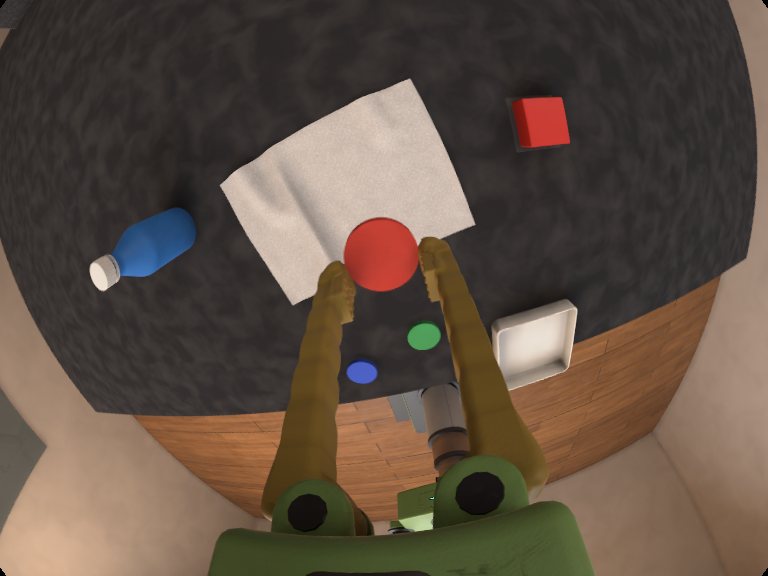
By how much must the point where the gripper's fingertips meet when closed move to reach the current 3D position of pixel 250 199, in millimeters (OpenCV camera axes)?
(-150, -88, 113)

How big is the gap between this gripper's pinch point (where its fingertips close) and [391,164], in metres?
0.164

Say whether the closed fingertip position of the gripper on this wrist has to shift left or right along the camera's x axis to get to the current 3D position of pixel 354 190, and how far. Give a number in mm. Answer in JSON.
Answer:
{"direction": "left", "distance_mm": 33}

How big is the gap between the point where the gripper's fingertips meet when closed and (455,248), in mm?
181

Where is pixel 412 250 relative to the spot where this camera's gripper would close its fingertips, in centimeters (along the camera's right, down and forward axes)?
(1.6, -1.0, -0.9)

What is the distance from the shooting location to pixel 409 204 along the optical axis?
1.000 ft

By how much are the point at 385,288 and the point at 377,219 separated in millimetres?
43

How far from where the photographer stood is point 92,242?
30.4 centimetres

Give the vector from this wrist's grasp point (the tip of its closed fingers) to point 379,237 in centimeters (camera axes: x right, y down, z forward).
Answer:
(-0.4, -1.7, -1.3)

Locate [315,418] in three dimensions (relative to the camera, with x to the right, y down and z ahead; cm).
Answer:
(-1.9, 3.7, 7.3)

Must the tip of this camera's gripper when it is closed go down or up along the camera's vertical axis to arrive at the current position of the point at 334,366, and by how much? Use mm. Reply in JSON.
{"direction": "down", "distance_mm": 41}

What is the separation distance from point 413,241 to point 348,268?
41mm

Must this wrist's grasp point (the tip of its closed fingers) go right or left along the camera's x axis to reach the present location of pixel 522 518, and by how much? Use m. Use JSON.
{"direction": "right", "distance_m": 0.017}

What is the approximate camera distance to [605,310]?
0.376 metres

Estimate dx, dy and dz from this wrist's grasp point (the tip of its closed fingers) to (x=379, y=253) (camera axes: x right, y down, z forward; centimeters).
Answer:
(-0.4, -0.9, -0.9)

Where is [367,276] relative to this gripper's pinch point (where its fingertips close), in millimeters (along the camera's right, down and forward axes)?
(-11, 4, -3)

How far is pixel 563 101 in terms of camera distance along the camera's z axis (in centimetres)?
24.3

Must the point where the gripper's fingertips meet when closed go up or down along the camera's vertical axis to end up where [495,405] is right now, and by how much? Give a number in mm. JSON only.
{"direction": "down", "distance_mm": 39}

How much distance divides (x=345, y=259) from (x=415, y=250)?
41 millimetres

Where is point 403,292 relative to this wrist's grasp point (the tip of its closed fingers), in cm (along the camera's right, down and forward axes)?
(2.3, 1.7, 18.2)
